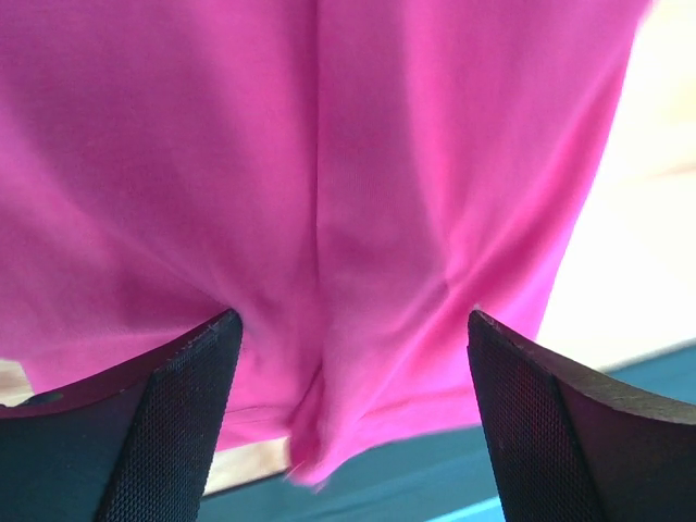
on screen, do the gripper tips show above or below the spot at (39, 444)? Above.
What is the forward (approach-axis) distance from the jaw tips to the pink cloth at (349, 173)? 1.6 centimeters.
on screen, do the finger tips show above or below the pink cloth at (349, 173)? Below.
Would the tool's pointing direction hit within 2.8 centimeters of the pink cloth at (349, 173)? No.
